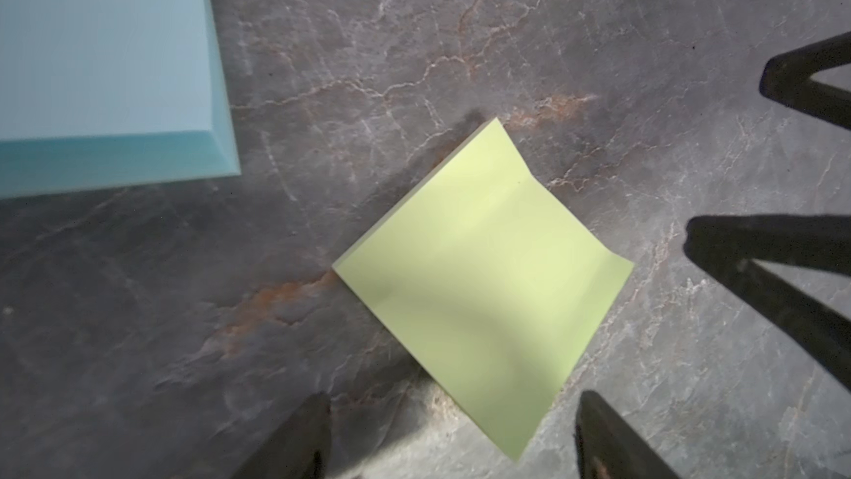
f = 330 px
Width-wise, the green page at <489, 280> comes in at nine centimetres.
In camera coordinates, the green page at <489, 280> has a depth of twelve centimetres.
